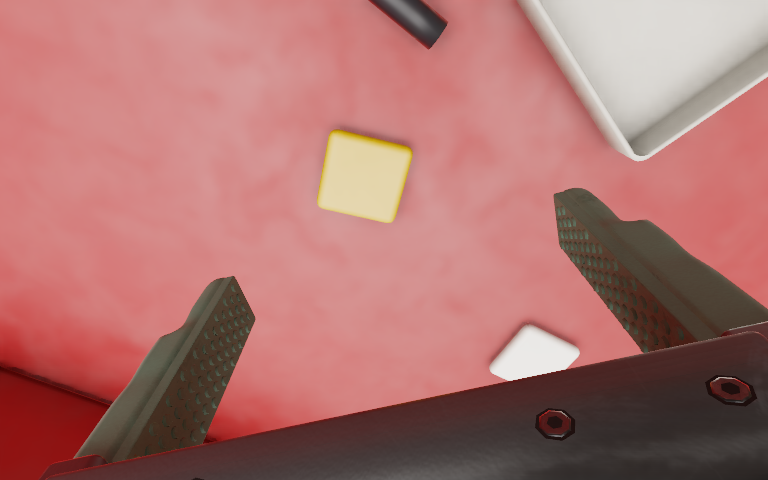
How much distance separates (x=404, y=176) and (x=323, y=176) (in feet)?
0.157

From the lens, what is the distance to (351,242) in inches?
11.35

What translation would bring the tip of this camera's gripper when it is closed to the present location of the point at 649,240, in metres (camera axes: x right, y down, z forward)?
(0.059, -0.007, -0.049)

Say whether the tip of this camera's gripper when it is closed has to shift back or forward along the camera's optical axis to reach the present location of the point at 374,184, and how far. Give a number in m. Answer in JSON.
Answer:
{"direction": "forward", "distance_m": 0.107}

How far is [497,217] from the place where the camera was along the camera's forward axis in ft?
0.920

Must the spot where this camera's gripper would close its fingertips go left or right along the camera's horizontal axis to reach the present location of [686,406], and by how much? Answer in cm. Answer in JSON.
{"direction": "right", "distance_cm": 3.3}

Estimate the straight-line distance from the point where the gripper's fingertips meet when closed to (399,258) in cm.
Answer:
14.1

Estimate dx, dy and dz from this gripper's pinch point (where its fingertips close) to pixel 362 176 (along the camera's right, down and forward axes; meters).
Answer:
(-0.016, -0.044, 0.105)

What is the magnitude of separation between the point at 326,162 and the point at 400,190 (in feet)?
0.153

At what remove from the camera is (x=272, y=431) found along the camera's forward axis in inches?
2.64

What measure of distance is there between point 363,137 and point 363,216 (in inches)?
1.90

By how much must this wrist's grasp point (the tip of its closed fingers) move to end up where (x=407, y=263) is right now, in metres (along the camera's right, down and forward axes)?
(0.012, 0.009, 0.143)

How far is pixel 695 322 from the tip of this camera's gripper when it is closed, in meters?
0.091

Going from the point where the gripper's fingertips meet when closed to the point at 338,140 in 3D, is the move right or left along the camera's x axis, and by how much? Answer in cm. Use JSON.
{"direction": "left", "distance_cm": 2.9}

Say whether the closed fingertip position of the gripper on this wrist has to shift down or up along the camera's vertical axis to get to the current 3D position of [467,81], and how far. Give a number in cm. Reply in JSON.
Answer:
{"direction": "up", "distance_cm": 9.5}

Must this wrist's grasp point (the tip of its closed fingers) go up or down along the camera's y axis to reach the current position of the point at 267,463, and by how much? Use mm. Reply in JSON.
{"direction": "down", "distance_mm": 25}

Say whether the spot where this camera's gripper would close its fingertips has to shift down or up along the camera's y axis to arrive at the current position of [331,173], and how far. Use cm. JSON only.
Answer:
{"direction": "up", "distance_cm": 4.6}

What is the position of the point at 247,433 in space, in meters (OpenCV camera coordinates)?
(-0.115, 0.163, 0.369)

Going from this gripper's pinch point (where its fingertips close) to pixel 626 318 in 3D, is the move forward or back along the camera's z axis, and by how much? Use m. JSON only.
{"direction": "back", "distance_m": 0.047}

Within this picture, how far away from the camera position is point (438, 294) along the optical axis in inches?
12.07
